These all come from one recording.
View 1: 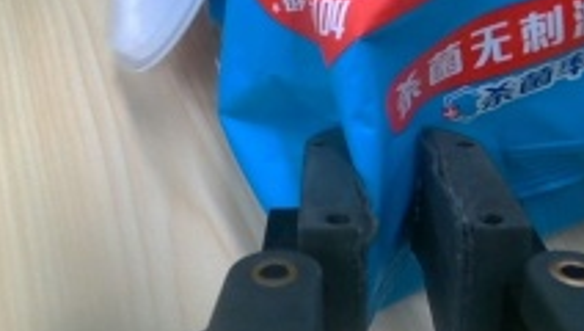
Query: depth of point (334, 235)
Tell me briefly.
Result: It's about 7.5 centimetres away.
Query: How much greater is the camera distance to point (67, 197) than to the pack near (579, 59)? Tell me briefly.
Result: Just about 7.6 centimetres.
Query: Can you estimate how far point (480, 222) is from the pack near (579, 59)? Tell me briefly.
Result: Close to 3.9 centimetres.
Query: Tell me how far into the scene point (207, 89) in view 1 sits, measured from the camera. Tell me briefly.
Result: Depth: 17.9 centimetres.
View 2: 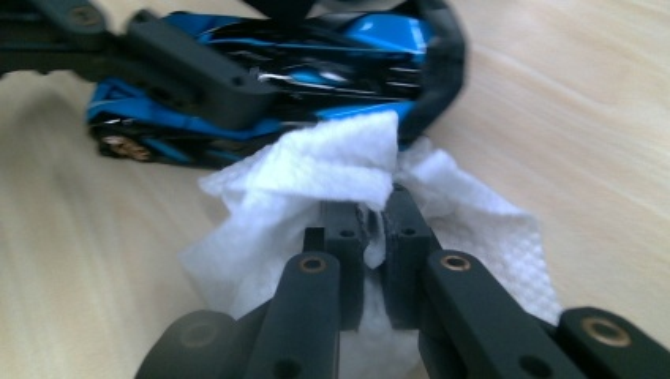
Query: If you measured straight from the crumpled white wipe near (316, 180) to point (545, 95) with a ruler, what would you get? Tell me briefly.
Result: Approximately 10.2 centimetres.
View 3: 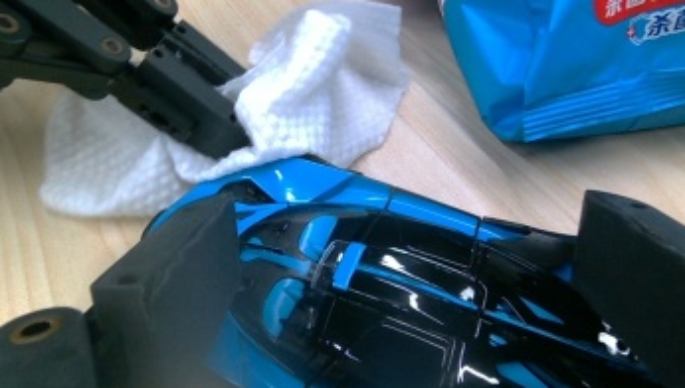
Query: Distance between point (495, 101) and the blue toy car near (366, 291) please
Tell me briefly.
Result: I get 8.7 centimetres.
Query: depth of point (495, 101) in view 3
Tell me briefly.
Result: I'd say 14.1 centimetres.
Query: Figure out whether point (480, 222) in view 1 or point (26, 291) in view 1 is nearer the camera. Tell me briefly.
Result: Point (480, 222) in view 1 is the nearer one.
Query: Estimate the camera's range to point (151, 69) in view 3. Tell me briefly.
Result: 12.2 centimetres from the camera.
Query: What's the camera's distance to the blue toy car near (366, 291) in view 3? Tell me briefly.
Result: The depth is 8.9 centimetres.
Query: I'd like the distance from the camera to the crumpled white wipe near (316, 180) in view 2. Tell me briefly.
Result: About 8.6 centimetres from the camera.
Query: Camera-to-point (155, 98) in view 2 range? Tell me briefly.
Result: Its depth is about 9.7 centimetres.
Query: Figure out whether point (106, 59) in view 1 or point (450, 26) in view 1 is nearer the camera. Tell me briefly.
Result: Looks like point (450, 26) in view 1.
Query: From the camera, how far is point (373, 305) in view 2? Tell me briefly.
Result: 7.9 centimetres from the camera.
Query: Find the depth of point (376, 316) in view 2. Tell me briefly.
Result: Its depth is about 8.0 centimetres.
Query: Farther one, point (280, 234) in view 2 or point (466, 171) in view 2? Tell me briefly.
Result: Point (466, 171) in view 2 is more distant.
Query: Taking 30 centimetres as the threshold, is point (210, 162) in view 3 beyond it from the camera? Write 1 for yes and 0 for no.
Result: 0
